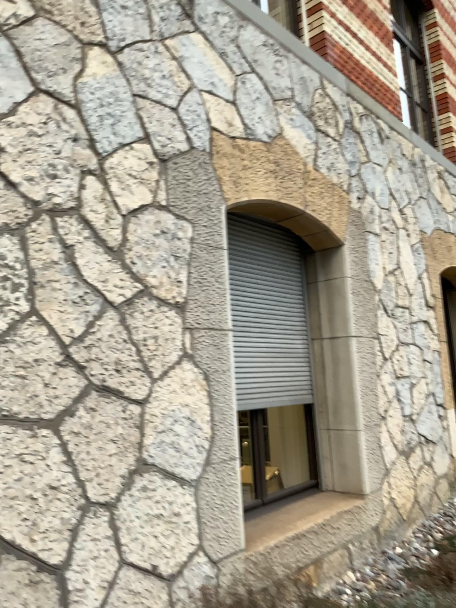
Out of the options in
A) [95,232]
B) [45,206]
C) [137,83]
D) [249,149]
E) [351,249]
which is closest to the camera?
[45,206]

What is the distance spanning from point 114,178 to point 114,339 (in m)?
0.73

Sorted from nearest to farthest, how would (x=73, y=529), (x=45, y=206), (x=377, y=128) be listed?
1. (x=73, y=529)
2. (x=45, y=206)
3. (x=377, y=128)

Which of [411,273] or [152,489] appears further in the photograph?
[411,273]

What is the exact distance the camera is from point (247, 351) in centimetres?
339

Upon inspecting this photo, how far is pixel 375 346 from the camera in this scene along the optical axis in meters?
4.00

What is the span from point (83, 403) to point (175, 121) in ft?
5.02

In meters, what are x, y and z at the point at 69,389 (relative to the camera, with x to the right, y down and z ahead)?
(-0.61, 0.36, 1.96)

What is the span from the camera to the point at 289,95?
11.7 feet

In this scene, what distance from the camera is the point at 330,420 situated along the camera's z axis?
3.74 m

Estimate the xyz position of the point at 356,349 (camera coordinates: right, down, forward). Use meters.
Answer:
(0.97, 0.39, 3.79)

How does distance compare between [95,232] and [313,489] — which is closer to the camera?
[95,232]

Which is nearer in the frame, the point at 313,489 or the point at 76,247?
the point at 76,247

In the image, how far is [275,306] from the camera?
367cm

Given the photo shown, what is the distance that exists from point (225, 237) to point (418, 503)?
2.78 meters

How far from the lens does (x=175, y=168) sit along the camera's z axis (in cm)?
261

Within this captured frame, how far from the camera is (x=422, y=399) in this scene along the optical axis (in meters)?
4.53

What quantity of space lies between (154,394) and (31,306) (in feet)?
2.25

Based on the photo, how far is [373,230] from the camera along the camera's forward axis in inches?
170

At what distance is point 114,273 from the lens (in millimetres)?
2207

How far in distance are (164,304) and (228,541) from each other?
3.98 ft

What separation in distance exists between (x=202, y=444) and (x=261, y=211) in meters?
1.58

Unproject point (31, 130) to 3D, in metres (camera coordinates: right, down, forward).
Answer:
(-0.78, -0.66, 2.01)
